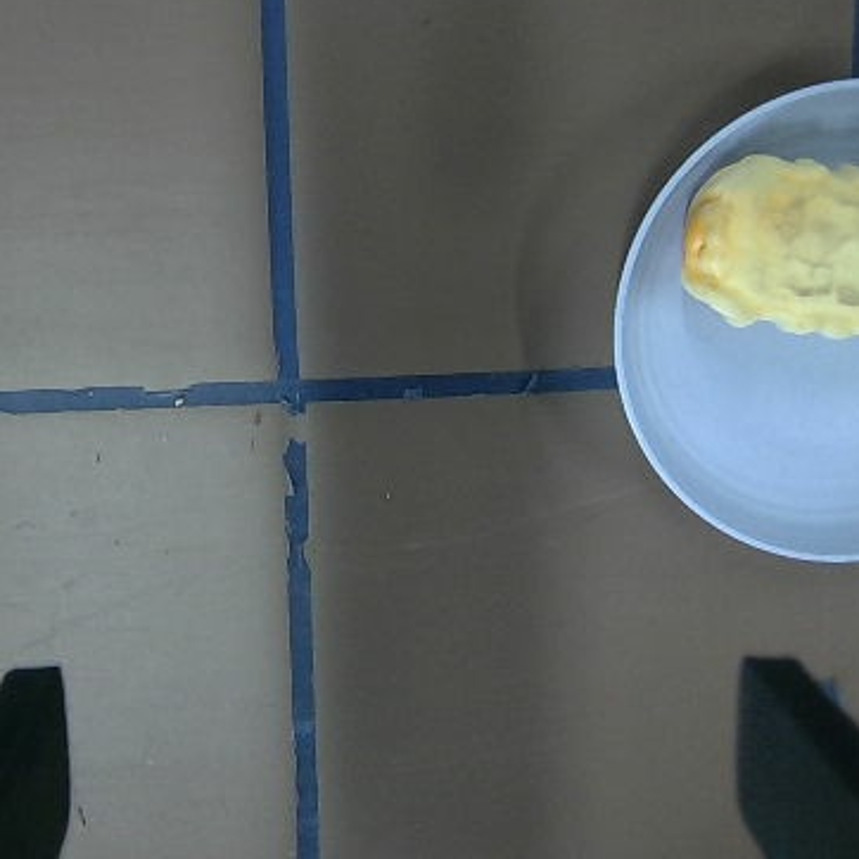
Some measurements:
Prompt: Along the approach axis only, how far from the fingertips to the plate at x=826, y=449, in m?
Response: 0.316 m

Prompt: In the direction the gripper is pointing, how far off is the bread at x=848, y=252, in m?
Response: 0.268 m

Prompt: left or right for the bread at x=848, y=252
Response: right

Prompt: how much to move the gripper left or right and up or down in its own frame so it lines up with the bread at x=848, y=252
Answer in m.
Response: 0.192 m to the right, 0.043 m up

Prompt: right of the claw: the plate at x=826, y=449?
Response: yep

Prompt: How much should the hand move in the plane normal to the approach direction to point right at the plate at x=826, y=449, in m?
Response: 0.211 m to the right, 0.046 m down

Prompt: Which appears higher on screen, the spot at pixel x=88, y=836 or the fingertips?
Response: the fingertips

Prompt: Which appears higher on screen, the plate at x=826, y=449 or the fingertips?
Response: the plate at x=826, y=449

